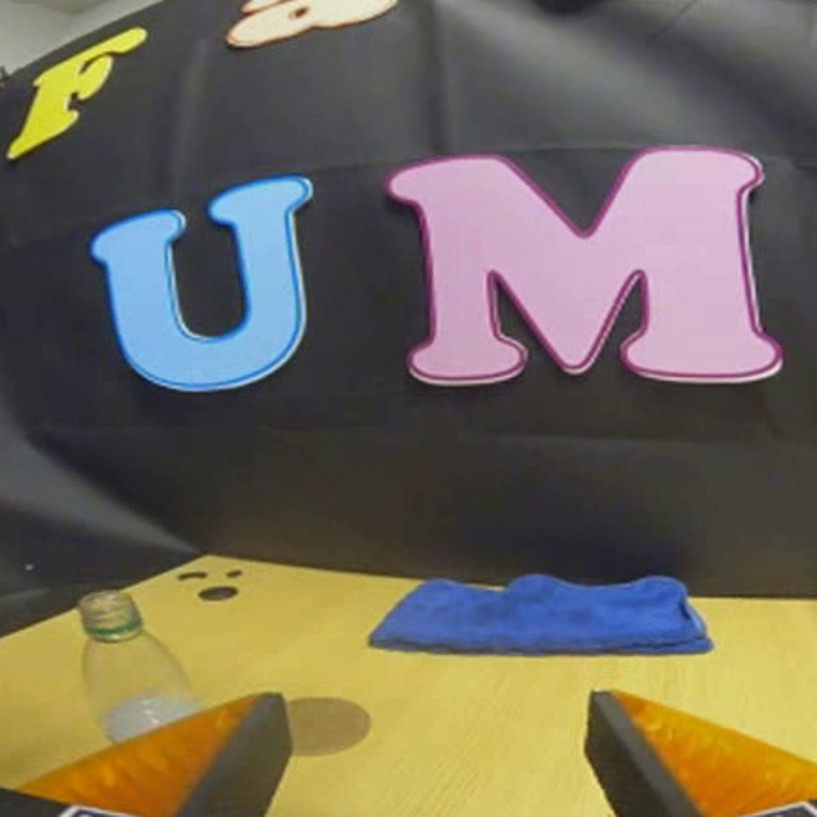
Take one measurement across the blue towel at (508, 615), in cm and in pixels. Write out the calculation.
Actual size ≈ 34.7 cm
Edges: (387, 615), (697, 615)
Size in pixels = 697 − 387 = 310 px
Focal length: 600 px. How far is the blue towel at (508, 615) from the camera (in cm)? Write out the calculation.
Depth = focal length × actual size ÷ size in pixels = 600 × 34.7 ÷ 310 = 67.2 cm
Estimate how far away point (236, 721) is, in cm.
12.5
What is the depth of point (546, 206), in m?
0.558
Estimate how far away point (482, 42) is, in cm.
52.3
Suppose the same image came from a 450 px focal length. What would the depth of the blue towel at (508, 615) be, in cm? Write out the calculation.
Depth = focal length × actual size ÷ size in pixels = 450 × 34.7 ÷ 310 = 50.4 cm
